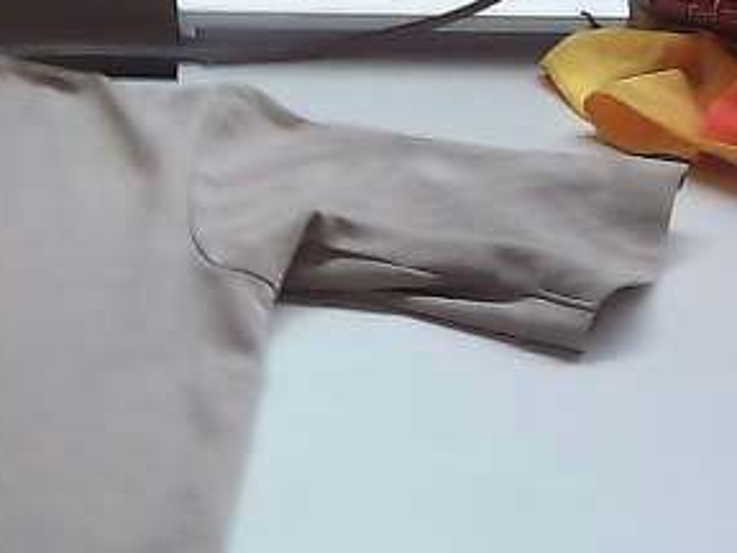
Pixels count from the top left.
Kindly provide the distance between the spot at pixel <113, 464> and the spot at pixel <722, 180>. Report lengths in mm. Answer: The spot at pixel <722, 180> lies at a distance from the spot at pixel <113, 464> of about 363 mm.
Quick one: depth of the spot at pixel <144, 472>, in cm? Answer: The z-distance from the camera to the spot at pixel <144, 472> is 35.2 cm.
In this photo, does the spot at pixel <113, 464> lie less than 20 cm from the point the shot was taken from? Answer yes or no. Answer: No
